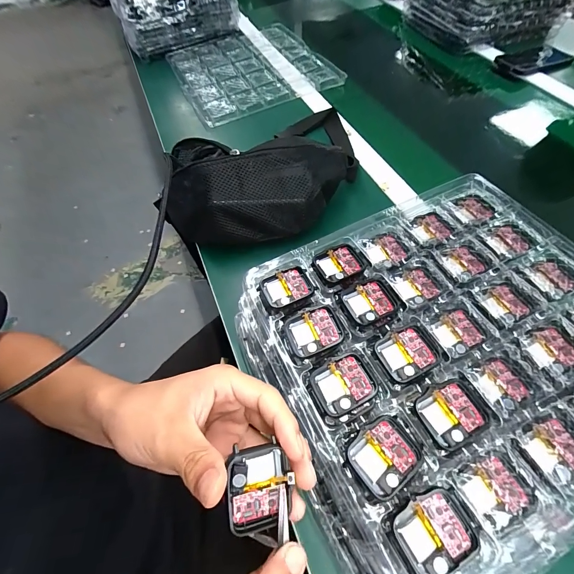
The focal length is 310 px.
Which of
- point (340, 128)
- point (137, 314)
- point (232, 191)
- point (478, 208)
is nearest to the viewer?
point (478, 208)

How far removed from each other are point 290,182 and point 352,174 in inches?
5.42

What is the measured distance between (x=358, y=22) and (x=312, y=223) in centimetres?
91.7

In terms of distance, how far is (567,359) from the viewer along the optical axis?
24.7 cm

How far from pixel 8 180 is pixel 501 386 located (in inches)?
85.61

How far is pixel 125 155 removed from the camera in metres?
1.68

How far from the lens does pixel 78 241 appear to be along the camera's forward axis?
140.7 centimetres

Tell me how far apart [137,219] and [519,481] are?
1551 mm

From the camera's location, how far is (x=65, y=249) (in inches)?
54.76

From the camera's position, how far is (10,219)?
58.62 inches

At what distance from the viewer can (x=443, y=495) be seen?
0.635ft

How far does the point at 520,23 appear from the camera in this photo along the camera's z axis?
2.304 ft

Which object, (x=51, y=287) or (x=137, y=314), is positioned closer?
(x=137, y=314)

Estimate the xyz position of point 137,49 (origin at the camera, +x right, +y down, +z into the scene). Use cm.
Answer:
(-36.0, -57.4, 75.7)

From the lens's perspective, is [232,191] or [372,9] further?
[372,9]

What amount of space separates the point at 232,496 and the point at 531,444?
0.20m

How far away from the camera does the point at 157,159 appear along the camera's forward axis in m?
1.70

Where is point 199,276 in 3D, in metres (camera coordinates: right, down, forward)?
(-0.360, -0.045, 1.297)

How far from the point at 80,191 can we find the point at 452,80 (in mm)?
1677

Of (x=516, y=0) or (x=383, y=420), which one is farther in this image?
(x=516, y=0)

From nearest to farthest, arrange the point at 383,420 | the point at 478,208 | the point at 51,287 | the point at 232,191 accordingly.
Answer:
the point at 383,420 < the point at 478,208 < the point at 232,191 < the point at 51,287

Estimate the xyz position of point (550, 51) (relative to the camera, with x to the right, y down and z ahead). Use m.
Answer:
(0.646, -0.579, 0.771)

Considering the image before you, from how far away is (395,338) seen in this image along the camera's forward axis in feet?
0.83
